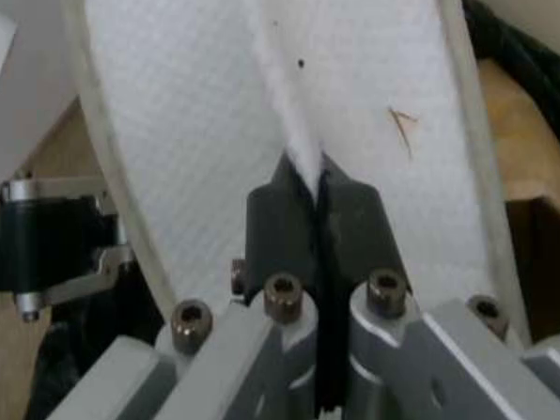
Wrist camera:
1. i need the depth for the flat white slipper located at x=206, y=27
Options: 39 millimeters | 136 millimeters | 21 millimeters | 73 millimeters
136 millimeters
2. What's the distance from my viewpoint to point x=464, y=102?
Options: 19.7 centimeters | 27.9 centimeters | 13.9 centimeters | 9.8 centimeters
13.9 centimeters
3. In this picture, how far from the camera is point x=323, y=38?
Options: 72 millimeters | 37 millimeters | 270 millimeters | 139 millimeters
139 millimeters
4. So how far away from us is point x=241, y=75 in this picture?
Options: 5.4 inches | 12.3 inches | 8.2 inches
5.4 inches
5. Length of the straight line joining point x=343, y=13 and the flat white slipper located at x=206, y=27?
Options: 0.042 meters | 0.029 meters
0.042 meters
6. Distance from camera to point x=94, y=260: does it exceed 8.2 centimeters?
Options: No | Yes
Yes
